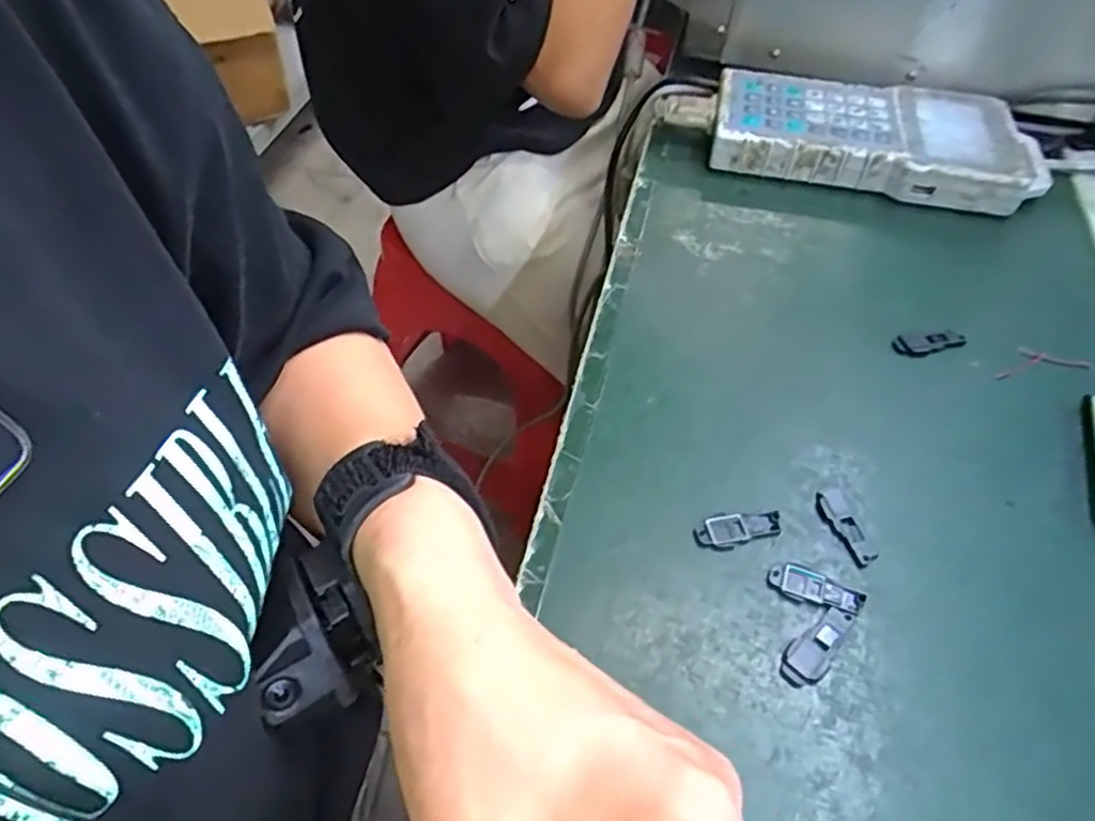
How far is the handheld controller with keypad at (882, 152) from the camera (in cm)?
51.8
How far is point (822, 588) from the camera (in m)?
0.315
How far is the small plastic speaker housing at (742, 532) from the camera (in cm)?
33.4
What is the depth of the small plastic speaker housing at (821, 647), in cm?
30.1
